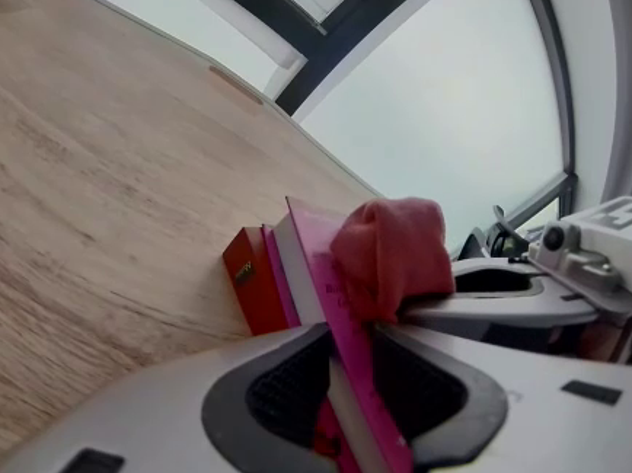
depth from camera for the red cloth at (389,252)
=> approximately 10.2 cm
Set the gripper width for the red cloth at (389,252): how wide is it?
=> approximately 5.5 cm
